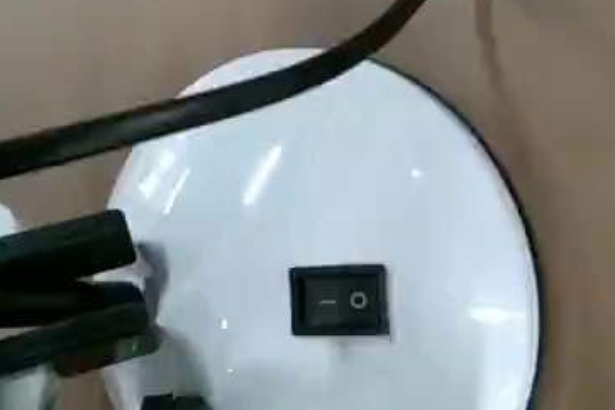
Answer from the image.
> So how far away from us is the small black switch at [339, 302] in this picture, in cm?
About 16.1 cm
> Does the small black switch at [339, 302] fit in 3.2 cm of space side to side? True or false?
True
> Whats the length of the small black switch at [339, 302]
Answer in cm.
About 2.4 cm
